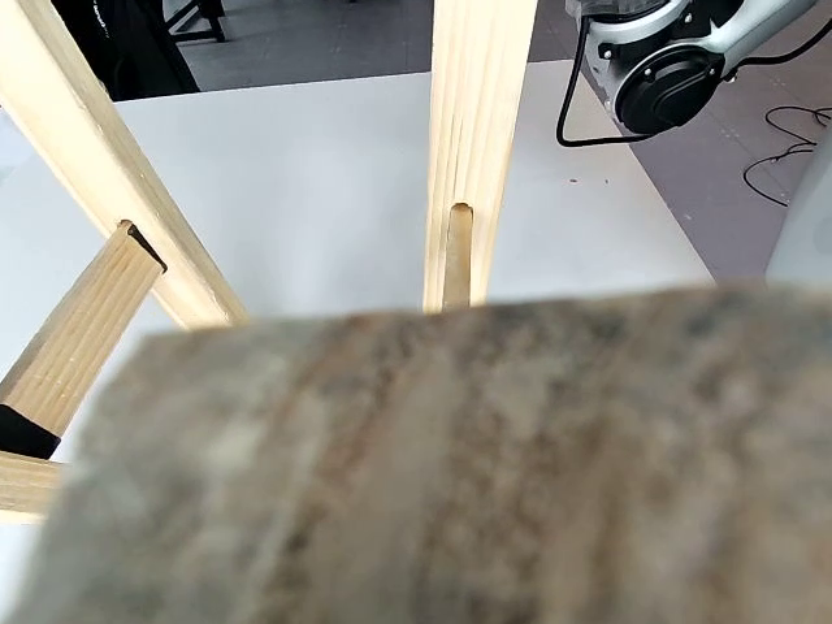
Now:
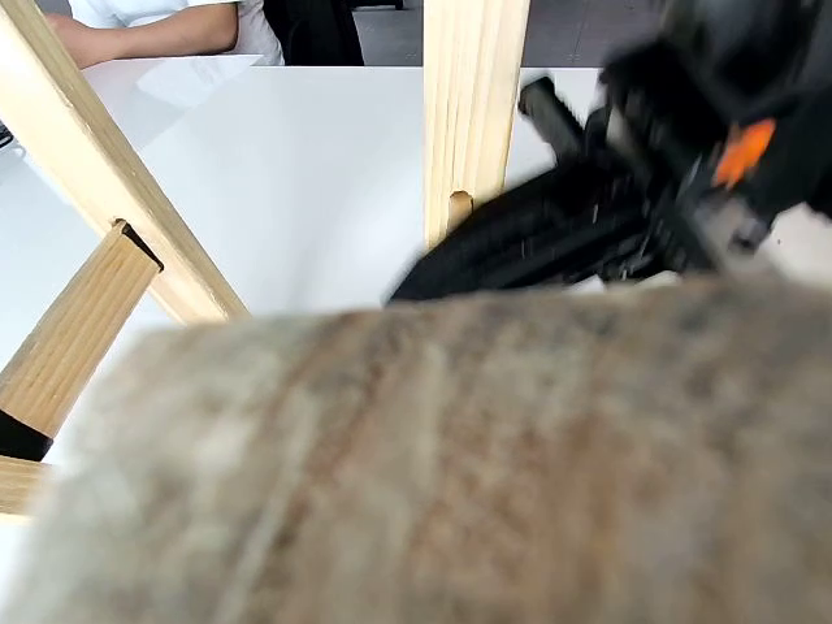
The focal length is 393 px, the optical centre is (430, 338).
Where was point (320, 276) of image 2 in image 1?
[241, 284]
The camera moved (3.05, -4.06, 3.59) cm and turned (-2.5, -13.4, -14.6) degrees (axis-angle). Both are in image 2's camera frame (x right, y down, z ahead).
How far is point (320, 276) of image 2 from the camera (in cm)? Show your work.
In image 1: (241, 284)
Lens distortion: small
Without the rotation = (241, 284) rotated by (2.5, 13.4, 14.6) degrees = (362, 239)
Shift in x = 362 − 320 = 42 px
Pixels from centre = 362 − 430 = -68 px
Depth = (focal length × move right − pixels from centre × move ahead) / shift = (393 × 3.05 − (-68) × 3.59) / 42 = (1198.65 − (-244.12)) / 42 = 1442.77 / 42 = 34.4 cm
